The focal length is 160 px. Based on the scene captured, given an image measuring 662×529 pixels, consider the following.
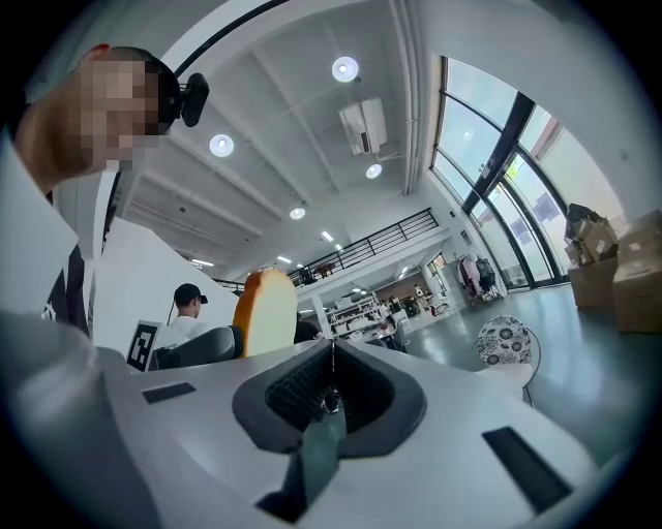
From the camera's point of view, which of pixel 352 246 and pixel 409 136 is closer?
pixel 409 136

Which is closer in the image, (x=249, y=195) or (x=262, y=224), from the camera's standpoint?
(x=249, y=195)

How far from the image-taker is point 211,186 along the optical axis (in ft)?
13.81

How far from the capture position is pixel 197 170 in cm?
350.8

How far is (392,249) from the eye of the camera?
5112 millimetres

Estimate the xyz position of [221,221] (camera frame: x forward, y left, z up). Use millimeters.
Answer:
(5557, 4537, 1682)

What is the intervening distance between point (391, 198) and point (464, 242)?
125.06 inches

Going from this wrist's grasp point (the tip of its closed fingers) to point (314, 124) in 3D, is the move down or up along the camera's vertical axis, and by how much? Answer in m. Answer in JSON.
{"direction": "up", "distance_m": 3.963}

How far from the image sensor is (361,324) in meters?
5.16

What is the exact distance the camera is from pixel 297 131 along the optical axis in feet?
12.06

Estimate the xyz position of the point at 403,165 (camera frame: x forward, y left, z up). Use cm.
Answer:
(480.1, -259.0, 347.9)

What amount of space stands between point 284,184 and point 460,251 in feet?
21.48

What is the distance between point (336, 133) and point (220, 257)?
8.06m

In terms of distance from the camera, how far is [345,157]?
4.84 metres

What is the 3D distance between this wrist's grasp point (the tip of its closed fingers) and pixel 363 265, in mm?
5368

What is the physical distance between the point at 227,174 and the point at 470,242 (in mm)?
7513

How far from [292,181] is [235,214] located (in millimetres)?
2785

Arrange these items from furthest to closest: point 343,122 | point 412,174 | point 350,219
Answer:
point 350,219, point 412,174, point 343,122

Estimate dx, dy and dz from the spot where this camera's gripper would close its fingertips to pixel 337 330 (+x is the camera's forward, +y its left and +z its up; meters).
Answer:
(5.277, -0.218, -2.410)

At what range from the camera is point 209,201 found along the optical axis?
15.146ft

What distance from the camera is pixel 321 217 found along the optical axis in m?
6.56

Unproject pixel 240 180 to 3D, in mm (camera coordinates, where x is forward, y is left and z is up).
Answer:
(4459, 3074, 2766)

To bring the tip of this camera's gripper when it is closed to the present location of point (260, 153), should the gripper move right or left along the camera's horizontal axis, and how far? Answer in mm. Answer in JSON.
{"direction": "left", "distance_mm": 2073}

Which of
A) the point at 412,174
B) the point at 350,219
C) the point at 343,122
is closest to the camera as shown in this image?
the point at 343,122

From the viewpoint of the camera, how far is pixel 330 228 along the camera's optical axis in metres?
6.50

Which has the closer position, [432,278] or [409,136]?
[409,136]

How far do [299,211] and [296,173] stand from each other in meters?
1.44
